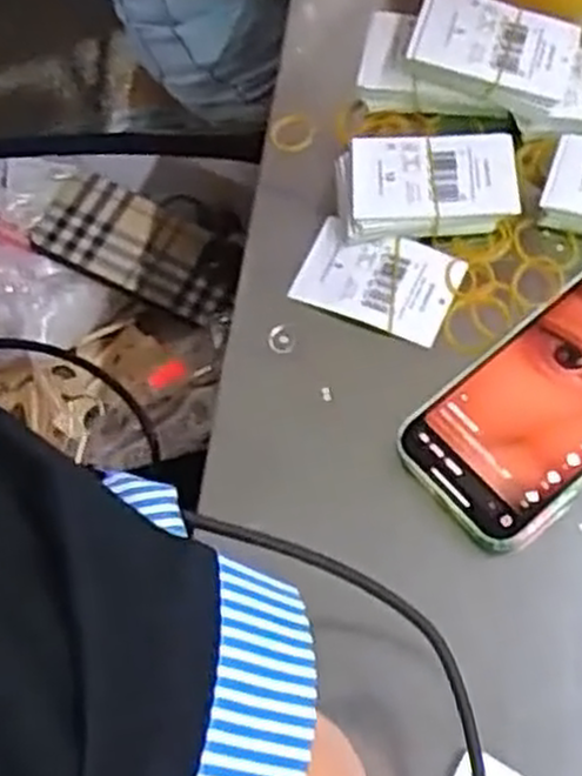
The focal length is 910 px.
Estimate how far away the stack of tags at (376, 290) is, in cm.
45.5
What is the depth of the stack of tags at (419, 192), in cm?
46.7
